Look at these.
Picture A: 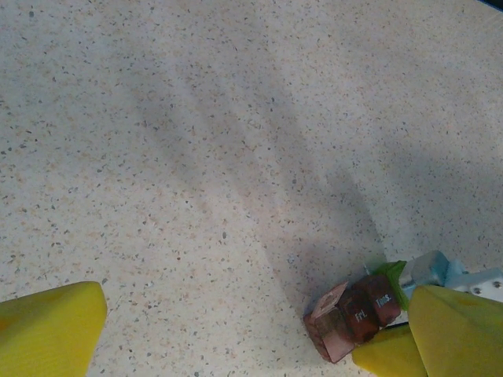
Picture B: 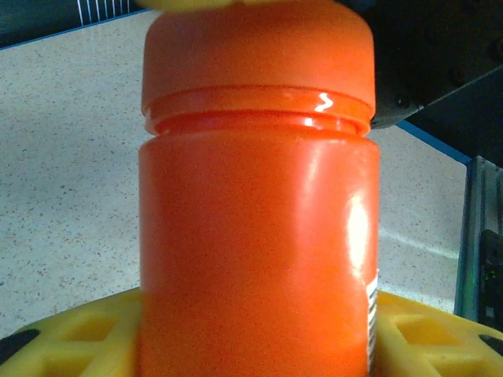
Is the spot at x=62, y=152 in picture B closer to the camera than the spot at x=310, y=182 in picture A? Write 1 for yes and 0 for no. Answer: 0
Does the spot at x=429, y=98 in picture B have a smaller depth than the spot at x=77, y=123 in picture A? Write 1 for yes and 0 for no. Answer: 1
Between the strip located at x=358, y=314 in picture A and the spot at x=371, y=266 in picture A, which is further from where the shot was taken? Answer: the spot at x=371, y=266 in picture A
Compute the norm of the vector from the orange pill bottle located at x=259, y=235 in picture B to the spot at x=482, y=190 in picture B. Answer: around 64 centimetres
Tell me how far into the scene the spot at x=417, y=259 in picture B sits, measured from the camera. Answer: around 40 centimetres
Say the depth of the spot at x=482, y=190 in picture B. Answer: around 54 centimetres
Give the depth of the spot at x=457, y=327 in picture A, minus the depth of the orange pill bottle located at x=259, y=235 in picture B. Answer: 2 centimetres
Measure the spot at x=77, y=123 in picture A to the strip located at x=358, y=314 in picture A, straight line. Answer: around 28 centimetres
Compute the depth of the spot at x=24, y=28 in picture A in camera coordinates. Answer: around 24 centimetres
